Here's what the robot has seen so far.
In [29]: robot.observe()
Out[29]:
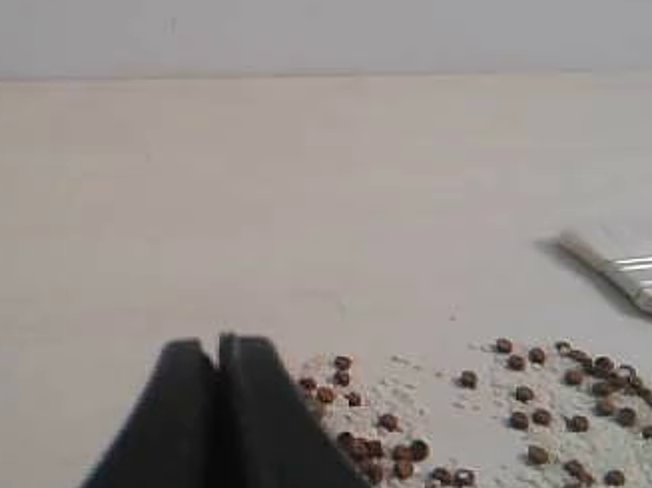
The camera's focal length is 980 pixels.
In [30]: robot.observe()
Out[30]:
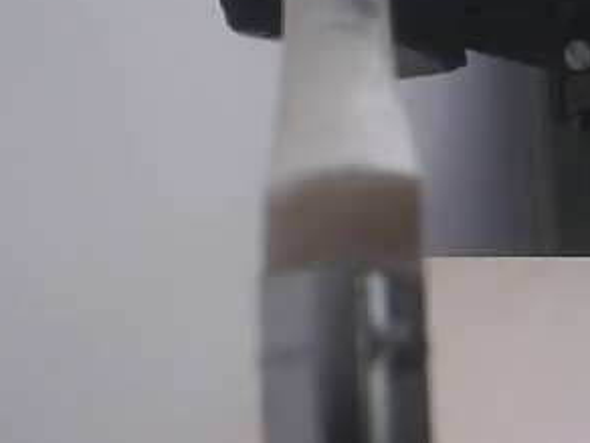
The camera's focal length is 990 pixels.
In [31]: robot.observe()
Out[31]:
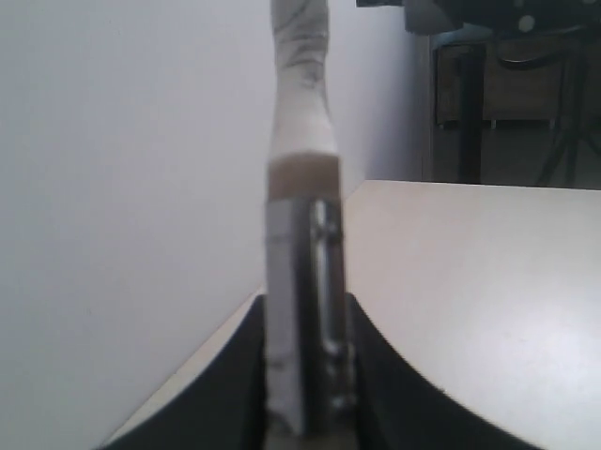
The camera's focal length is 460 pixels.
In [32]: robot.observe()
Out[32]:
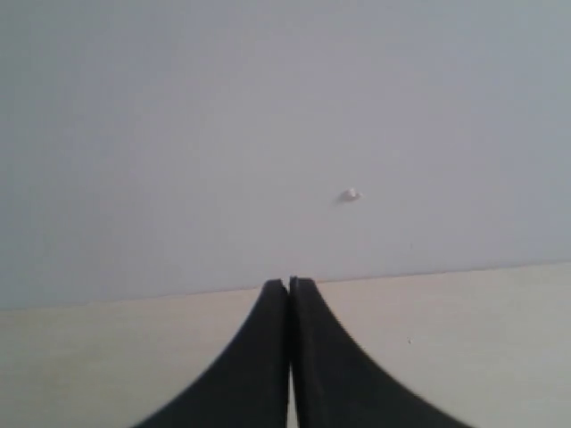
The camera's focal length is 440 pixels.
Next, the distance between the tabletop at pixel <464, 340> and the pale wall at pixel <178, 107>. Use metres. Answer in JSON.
{"estimate_m": 0.421}
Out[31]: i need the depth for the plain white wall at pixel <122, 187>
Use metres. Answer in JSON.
{"estimate_m": 0.440}
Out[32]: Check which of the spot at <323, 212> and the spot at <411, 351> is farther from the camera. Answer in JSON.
{"estimate": "spot at <323, 212>"}
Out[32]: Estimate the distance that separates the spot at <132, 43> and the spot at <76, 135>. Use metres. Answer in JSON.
{"estimate_m": 0.124}
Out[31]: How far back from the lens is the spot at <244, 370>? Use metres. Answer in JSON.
{"estimate_m": 0.081}
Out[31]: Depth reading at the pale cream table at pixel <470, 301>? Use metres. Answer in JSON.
{"estimate_m": 0.588}
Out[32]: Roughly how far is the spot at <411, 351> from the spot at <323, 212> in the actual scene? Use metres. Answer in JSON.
{"estimate_m": 0.196}
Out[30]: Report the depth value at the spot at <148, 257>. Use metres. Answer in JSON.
{"estimate_m": 0.629}
